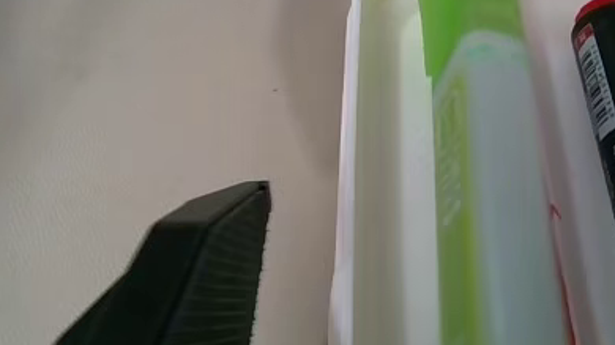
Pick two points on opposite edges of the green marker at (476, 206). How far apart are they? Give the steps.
True span ≈ 2.3 cm
Endpoints: (436, 209), (548, 203)
Span in the image = √((548 - 436)² + (209 - 203)²) = 112 px
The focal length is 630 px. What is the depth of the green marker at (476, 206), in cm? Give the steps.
Depth = focal length × true span / span in the image = 630 × 2.3 / 112 = 12.9 cm
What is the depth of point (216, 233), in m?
0.079
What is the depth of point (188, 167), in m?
0.148
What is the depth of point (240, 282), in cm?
8.7
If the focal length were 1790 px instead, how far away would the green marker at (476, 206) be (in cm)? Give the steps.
Depth = focal length × true span / span in the image = 1790 × 2.3 / 112 = 36.8 cm
